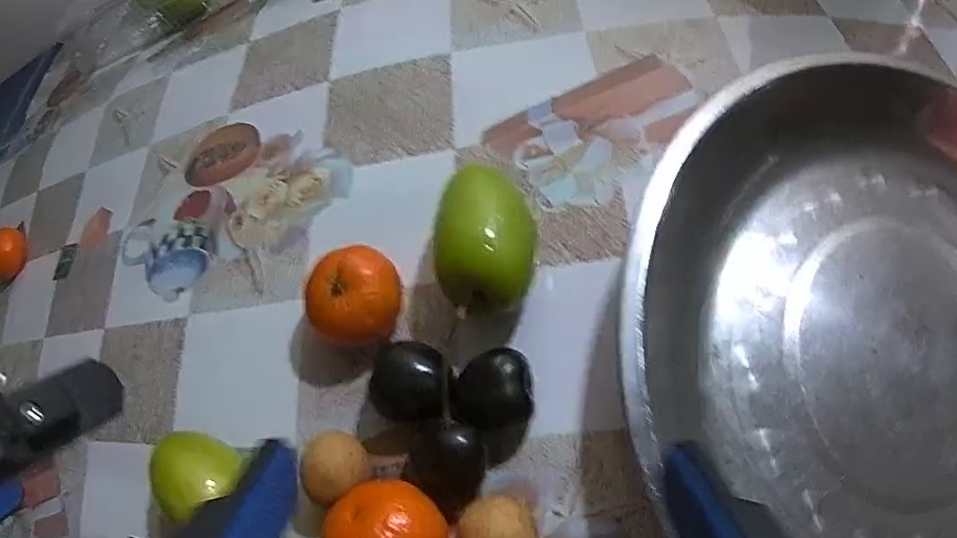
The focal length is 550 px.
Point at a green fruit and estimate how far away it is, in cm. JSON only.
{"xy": [485, 230], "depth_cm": 17.3}
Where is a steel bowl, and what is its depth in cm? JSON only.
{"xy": [876, 302], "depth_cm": 16.3}
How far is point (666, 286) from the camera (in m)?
0.163
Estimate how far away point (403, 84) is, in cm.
25.1
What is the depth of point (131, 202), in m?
0.277
